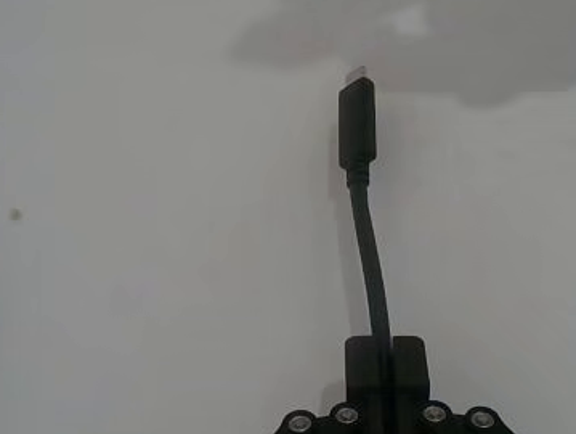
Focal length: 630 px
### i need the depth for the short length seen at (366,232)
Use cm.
17.5 cm.

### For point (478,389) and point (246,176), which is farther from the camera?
Point (246,176).

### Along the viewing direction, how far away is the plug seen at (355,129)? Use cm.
18.2 cm.

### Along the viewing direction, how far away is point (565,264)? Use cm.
16.6 cm.

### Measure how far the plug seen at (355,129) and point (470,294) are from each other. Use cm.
5.7 cm.

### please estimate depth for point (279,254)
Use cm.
18.8 cm.

